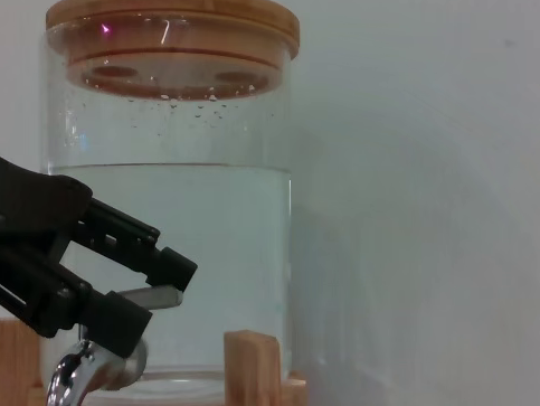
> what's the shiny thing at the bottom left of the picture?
a chrome tap
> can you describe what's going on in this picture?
a clear glass container with a wooden lid sits in a wooden stand, mostly filled with clear liquid. a black gripper reaches in from the left, with its jaws around the lever of a shiny metal tap. the background is a plain pale wall.
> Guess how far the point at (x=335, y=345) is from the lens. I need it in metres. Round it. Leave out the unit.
0.50
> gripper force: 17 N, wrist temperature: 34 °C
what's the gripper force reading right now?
the gripper force is 17 N.
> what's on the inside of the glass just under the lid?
there are small clear droplets scattered on the glass.
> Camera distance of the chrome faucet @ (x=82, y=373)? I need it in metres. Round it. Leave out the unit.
0.31
